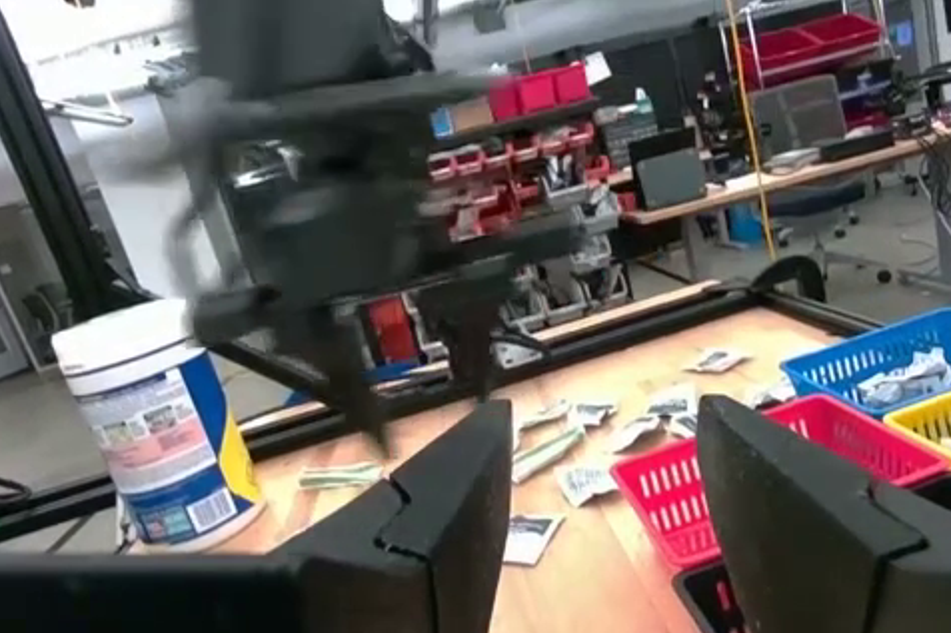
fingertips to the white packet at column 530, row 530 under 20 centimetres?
No.
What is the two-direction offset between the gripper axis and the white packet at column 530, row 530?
Left by 1.8 centimetres / down by 25.2 centimetres.
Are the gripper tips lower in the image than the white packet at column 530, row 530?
No.
